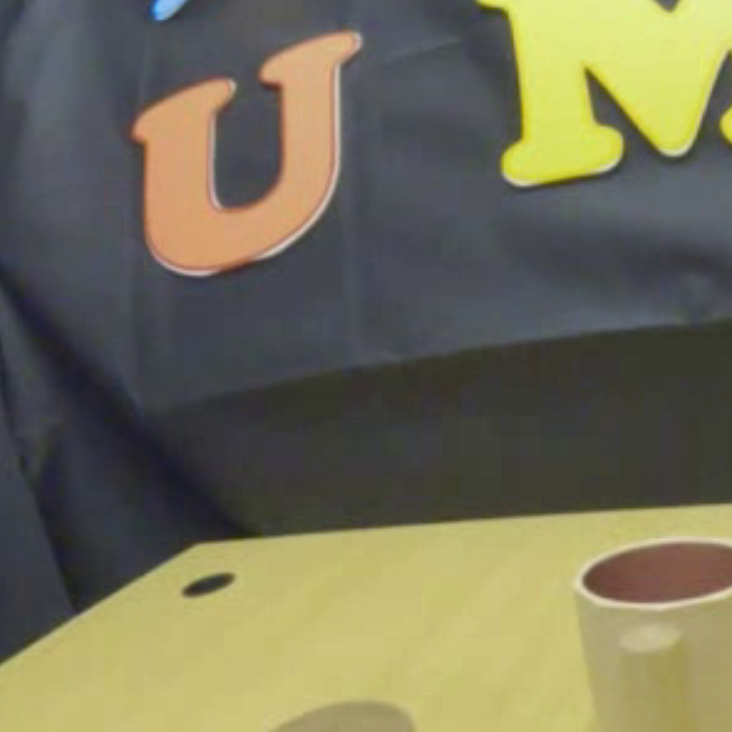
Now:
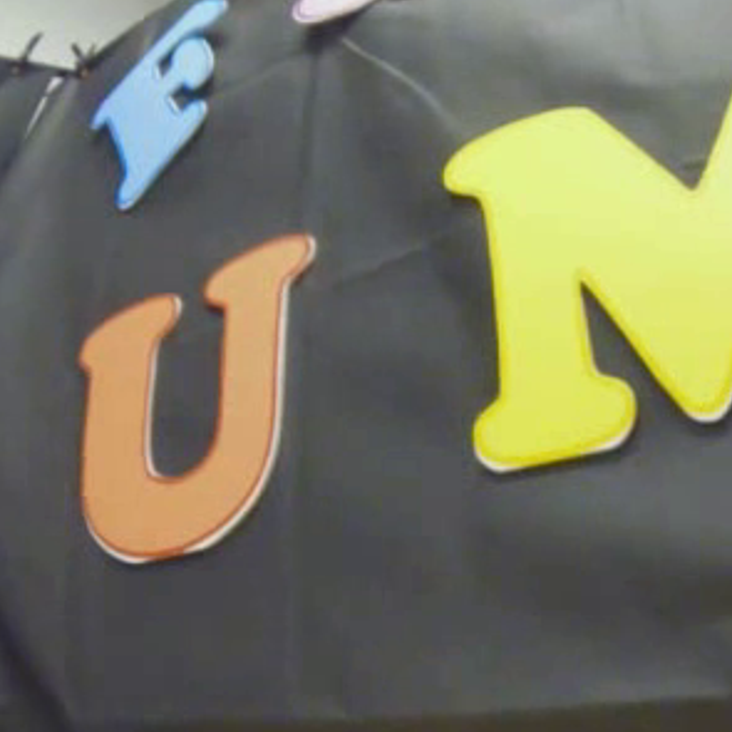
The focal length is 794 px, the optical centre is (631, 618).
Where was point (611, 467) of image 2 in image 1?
[605, 183]
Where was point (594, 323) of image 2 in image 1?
[594, 93]
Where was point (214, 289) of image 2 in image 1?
[268, 72]
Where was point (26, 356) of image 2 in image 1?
[72, 138]
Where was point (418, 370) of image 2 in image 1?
[453, 123]
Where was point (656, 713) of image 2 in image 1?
[635, 337]
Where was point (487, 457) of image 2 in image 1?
[512, 177]
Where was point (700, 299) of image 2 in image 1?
[672, 81]
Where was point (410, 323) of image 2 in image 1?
[446, 91]
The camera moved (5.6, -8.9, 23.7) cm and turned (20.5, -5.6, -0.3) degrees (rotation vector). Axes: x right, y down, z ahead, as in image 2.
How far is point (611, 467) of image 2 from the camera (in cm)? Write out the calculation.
Same point in image 1: (605, 183)
Lens distortion: too large to triangulate
Estimated depth ≈ 47.9 cm
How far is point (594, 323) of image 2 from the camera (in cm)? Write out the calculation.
Same point in image 1: (594, 93)
Lens distortion: too large to triangulate
Estimated depth ≈ 47.9 cm
